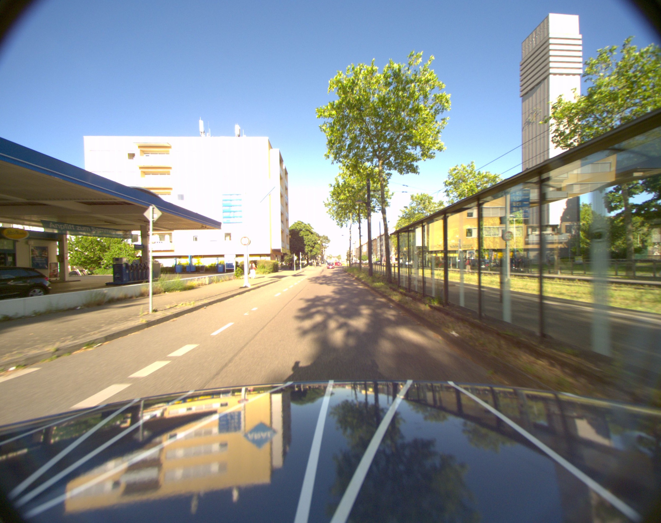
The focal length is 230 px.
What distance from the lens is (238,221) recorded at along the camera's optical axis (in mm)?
14338

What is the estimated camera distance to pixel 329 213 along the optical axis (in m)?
37.0

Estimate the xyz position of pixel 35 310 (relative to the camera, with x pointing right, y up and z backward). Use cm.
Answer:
(-860, -135, -673)

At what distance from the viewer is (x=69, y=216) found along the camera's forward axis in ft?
46.6

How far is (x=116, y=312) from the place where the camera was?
7.76 meters

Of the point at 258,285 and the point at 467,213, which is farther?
the point at 258,285

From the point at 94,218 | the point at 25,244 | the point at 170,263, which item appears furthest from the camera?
the point at 170,263

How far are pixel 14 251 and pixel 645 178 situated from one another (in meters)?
29.0

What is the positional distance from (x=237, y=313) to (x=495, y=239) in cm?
7534

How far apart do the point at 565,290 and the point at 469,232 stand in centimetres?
7038

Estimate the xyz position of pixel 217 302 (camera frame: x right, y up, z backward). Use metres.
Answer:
(-4.69, -1.58, -9.51)

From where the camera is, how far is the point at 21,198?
1043 centimetres

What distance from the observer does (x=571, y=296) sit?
338 inches

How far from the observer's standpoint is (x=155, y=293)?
11029 mm

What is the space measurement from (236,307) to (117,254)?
30.9m

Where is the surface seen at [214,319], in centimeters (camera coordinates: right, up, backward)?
(-365, -172, -719)

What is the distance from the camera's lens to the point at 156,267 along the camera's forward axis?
64.7ft

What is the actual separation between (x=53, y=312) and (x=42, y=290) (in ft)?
13.0

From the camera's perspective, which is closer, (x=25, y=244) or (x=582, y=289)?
(x=582, y=289)

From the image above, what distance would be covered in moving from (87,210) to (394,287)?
61.0 ft

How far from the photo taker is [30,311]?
665cm

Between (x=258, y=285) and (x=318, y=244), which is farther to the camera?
(x=318, y=244)

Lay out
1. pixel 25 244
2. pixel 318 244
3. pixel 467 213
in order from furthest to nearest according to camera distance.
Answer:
pixel 318 244
pixel 25 244
pixel 467 213
